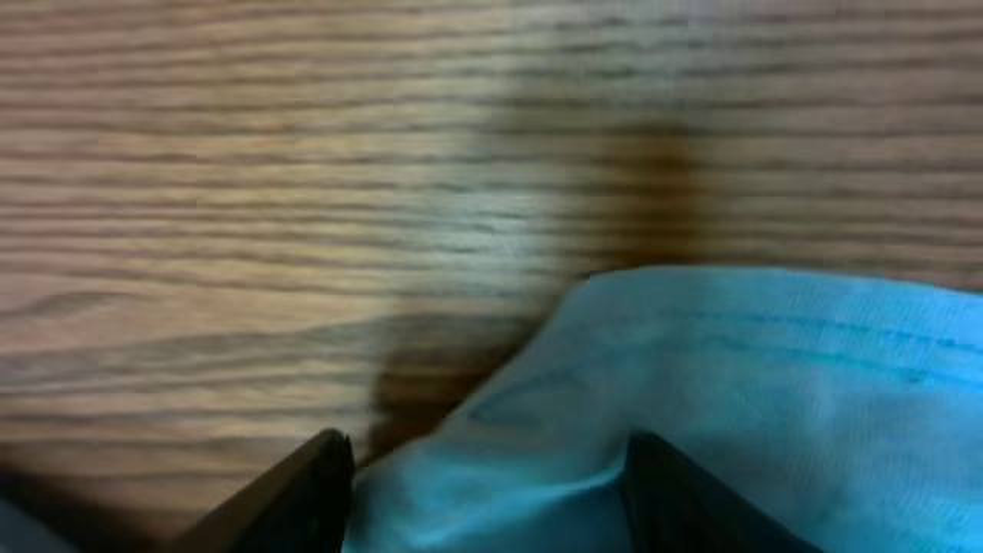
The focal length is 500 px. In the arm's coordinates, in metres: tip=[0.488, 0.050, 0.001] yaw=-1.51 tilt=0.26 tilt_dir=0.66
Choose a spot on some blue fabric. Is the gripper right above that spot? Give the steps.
Blue fabric: pixel (800, 375)
Spot straight below the gripper: (486, 457)
Error right in the picture ≈ 0.054 m
Error up in the picture ≈ 0.020 m
Picture right, in the arm's axes = (cos(yaw), sin(yaw)) = (cos(-1.51), sin(-1.51)) = (0.061, -0.998)
Picture up, in the arm's axes = (-sin(yaw), cos(yaw)) = (0.998, 0.061)
Move = error right * picture right + error up * picture up = 0.054 * (0.061, -0.998) + 0.020 * (0.998, 0.061) = (0.023, -0.053) m
New position = tip + move = (0.488, 0.050) + (0.023, -0.053) = (0.511, -0.003) m
Distance to move = sqrt(0.023^2 + (-0.053)^2) = 0.058 m
Lined up (within 0.02 m)? 0.058 >= 0.02, so no
